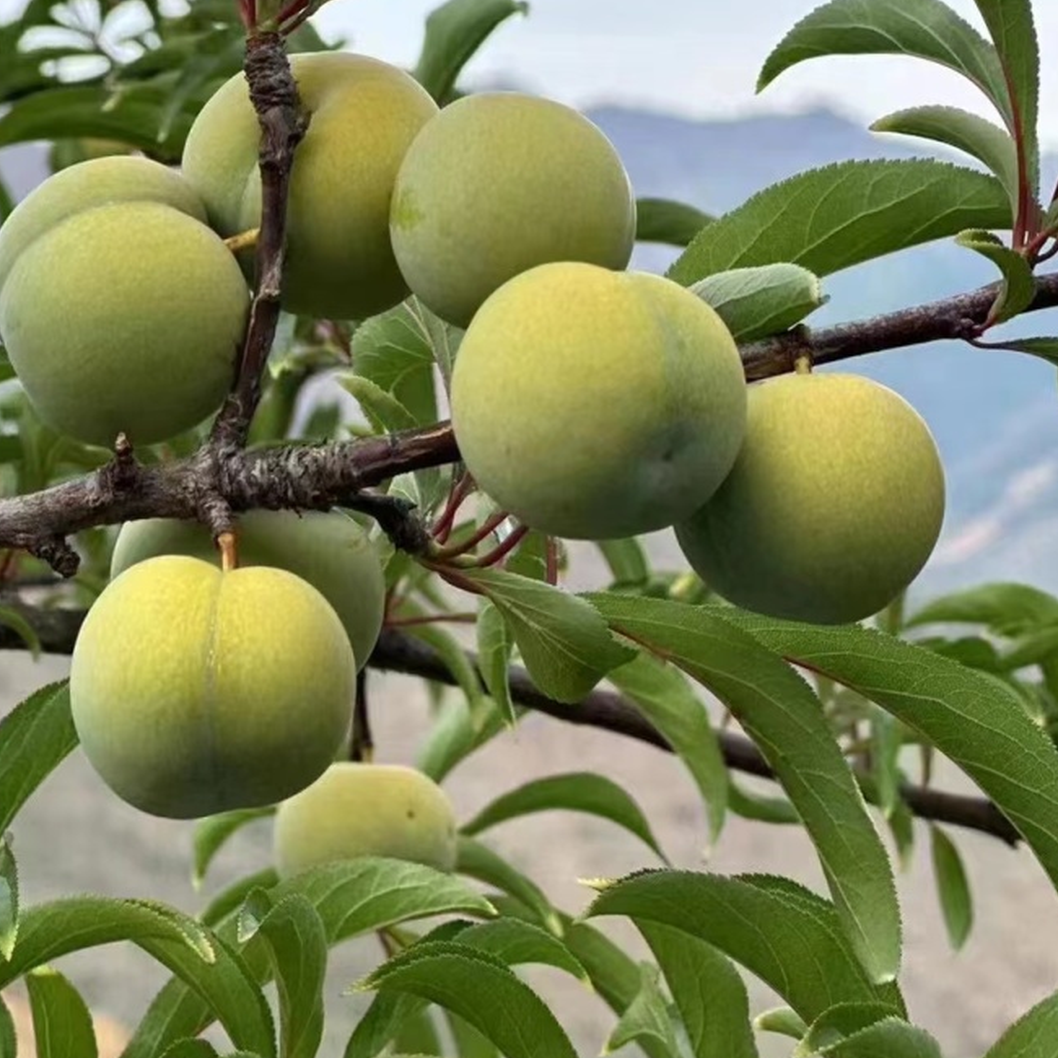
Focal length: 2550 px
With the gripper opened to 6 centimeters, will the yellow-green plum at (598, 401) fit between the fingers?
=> Yes
